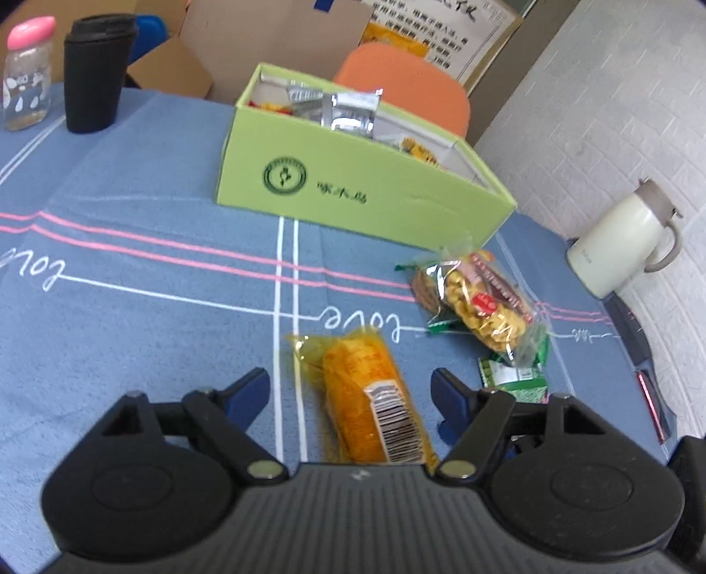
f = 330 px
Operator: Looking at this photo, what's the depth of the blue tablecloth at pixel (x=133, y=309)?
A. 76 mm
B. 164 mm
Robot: B
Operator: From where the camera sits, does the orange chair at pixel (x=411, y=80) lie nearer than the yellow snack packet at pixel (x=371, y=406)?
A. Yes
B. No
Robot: B
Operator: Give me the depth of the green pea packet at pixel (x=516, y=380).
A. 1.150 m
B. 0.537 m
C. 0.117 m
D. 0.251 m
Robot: D
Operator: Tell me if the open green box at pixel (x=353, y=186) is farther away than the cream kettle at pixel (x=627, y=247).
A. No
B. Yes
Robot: A
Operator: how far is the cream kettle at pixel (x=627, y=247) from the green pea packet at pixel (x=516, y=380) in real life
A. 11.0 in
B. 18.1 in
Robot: B
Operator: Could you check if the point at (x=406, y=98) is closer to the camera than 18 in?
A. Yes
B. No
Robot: B
